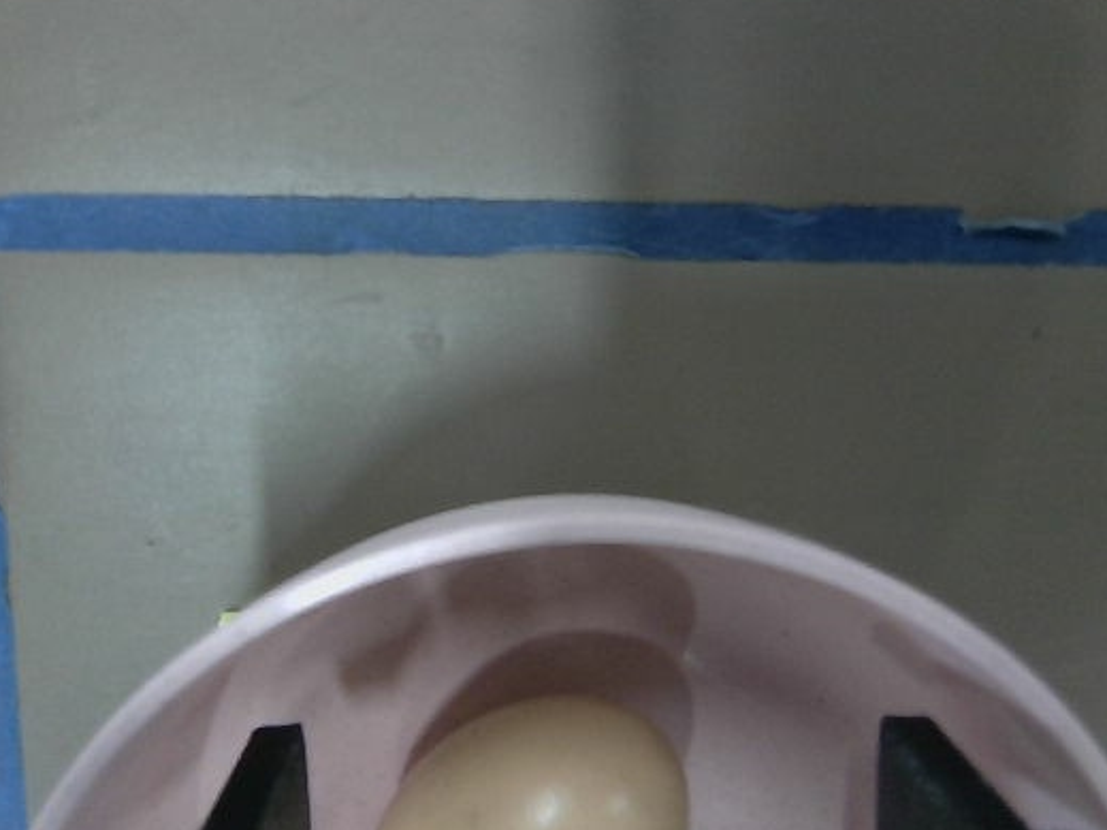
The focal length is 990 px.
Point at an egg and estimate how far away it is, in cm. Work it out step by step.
Position in the image: (536, 813)
Opposite edges: (393, 801), (685, 801)
Apparent size = 685 - 393 = 292 px
Real size: about 4.6 cm
Depth = focal length * real size / apparent size = 990 * 4.6 / 292 = 15.6 cm
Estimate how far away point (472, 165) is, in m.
0.172
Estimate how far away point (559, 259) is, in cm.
17.5
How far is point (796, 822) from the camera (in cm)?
18.1
